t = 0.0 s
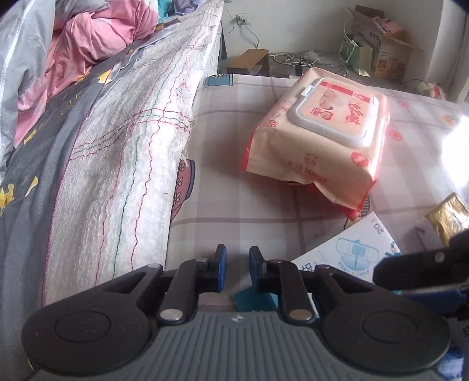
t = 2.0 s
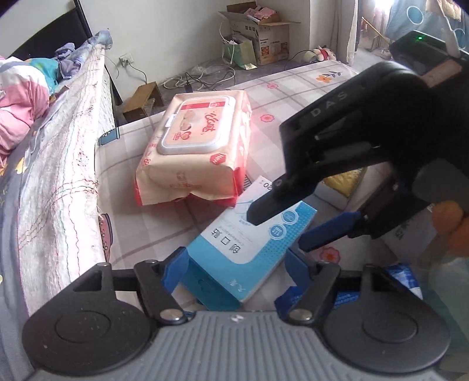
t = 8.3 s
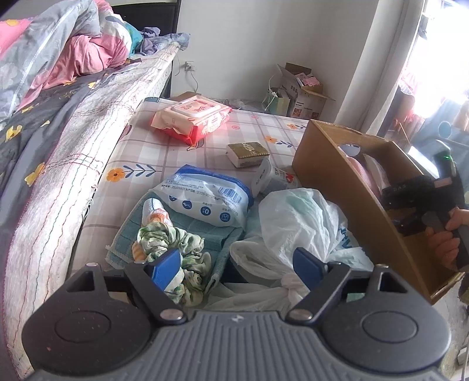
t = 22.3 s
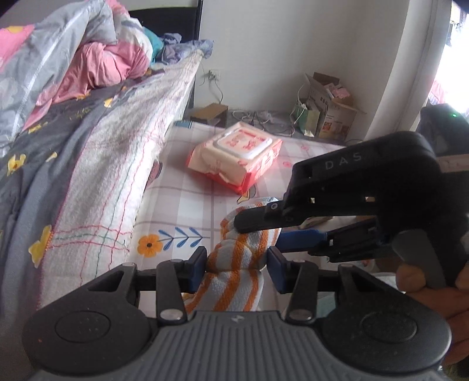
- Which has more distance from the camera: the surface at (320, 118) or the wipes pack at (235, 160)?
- The surface at (320, 118)
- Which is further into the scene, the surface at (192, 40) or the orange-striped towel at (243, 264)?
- The surface at (192, 40)
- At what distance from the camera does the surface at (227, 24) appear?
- 1.313 meters
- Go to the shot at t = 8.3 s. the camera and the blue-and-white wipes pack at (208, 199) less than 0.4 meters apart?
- Yes
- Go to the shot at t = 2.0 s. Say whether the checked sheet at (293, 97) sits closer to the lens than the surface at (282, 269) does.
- No
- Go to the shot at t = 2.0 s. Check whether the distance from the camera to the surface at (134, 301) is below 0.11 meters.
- No
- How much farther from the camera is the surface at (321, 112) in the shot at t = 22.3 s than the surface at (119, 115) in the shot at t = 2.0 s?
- 0.591 meters
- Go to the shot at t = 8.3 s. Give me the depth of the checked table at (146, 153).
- 0.412 meters
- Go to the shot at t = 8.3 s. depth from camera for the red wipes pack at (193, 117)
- 0.444 meters
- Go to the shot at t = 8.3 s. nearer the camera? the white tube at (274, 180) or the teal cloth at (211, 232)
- The teal cloth
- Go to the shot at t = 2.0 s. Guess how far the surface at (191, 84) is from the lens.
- 1.355 meters
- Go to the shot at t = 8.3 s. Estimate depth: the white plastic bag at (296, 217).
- 0.227 meters
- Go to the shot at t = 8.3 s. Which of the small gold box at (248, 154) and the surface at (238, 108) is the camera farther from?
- The surface at (238, 108)
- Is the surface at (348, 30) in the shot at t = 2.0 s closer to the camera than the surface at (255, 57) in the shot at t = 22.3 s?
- Yes
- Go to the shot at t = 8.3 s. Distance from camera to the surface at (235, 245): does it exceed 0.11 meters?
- Yes
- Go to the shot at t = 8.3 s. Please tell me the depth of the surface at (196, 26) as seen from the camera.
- 1.384 meters
